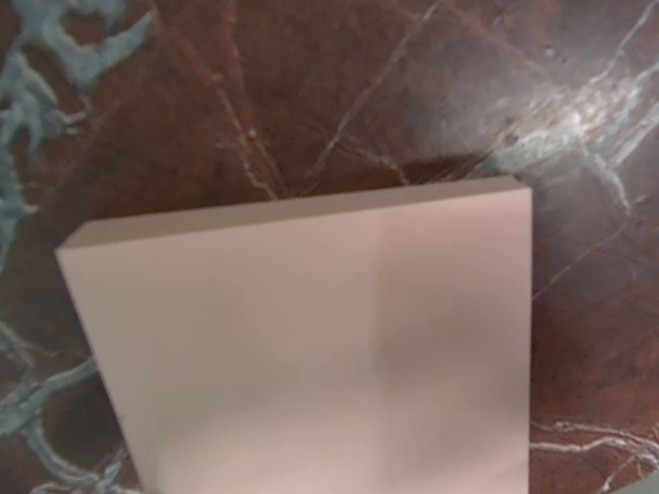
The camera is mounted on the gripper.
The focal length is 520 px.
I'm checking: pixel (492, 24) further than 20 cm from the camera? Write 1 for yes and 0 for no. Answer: 0
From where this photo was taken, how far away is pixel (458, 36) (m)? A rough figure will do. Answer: 0.08 m
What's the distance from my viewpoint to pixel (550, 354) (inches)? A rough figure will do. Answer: 4 in
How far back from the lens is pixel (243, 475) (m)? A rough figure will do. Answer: 0.11 m
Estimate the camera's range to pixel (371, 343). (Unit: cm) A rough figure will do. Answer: 9 cm
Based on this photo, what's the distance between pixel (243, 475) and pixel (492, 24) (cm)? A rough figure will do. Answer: 9 cm
